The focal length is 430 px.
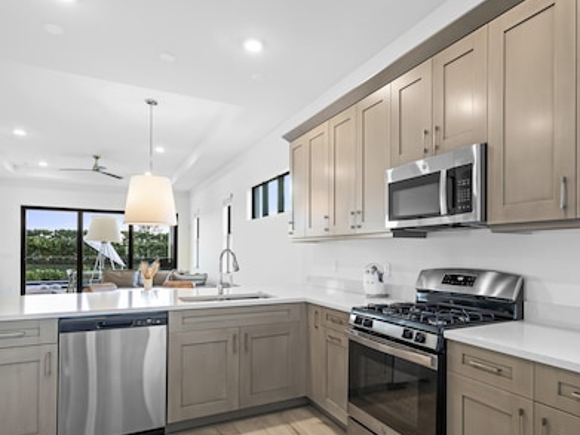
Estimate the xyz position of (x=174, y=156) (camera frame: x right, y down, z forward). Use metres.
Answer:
(-1.86, -0.96, 7.22)

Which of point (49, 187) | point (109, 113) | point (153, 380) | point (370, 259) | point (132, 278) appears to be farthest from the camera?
point (49, 187)

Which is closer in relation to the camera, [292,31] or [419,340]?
[419,340]

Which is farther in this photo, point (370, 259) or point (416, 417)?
point (370, 259)

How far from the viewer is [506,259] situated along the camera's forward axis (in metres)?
2.19

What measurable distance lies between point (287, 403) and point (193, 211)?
7.63 metres

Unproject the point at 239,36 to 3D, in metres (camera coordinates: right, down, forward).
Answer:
(-0.32, -1.20, 3.02)

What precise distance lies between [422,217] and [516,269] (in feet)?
1.84

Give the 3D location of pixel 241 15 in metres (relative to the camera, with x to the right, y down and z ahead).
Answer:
(-0.29, -1.22, 2.76)

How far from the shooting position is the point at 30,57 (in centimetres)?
335

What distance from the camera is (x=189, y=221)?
10664 millimetres

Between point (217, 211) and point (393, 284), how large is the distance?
5412 millimetres

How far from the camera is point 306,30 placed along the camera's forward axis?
2.94 m

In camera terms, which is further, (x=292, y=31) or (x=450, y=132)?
(x=292, y=31)

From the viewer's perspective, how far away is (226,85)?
12.5 ft

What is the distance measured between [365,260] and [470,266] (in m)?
1.10

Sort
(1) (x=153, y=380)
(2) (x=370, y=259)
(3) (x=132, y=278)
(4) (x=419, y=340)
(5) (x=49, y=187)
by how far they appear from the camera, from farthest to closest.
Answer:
(5) (x=49, y=187), (3) (x=132, y=278), (2) (x=370, y=259), (1) (x=153, y=380), (4) (x=419, y=340)

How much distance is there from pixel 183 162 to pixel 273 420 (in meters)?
5.45

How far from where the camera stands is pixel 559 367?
1.35 meters

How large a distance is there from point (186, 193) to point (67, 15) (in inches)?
318

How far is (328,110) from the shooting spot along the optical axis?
11.1 ft

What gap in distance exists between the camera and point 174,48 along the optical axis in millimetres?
3179

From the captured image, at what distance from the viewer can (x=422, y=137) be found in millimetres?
2427
